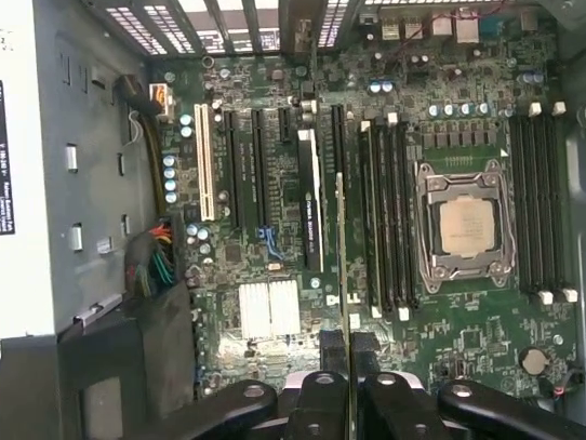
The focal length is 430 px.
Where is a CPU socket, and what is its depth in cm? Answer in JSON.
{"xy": [464, 223], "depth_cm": 33.4}
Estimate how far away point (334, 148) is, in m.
0.328
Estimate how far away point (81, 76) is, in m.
0.218
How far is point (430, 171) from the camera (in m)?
0.339
